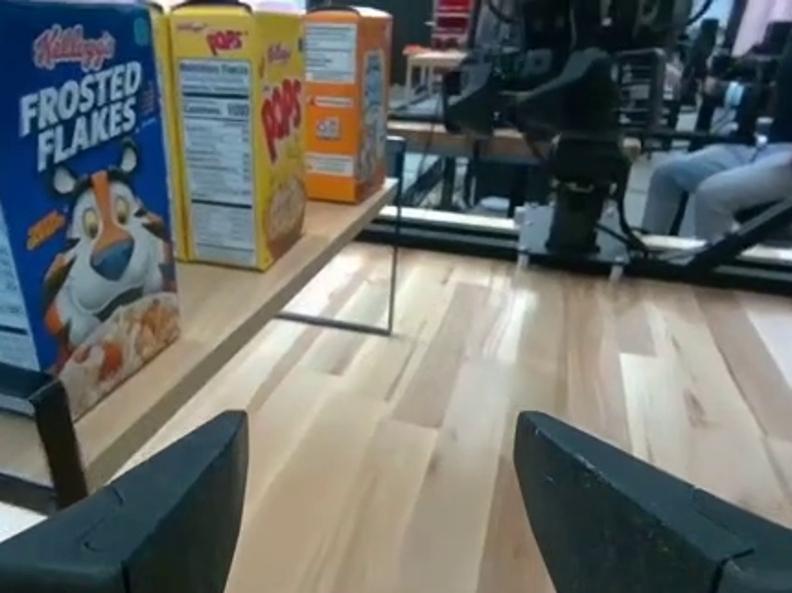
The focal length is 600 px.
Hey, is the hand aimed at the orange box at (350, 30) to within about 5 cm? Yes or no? no
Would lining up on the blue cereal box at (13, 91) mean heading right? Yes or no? no
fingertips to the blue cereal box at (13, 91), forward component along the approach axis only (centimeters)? About 6.5 cm, forward only.
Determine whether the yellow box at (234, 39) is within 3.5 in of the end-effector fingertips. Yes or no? no
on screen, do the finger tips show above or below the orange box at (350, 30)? The finger tips appear below the orange box at (350, 30) in the image.
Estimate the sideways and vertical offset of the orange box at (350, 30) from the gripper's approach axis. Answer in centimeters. It's 0.1 cm to the left and 10.9 cm up in the gripper's frame.
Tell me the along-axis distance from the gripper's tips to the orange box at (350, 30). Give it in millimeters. Looks like 323 mm.
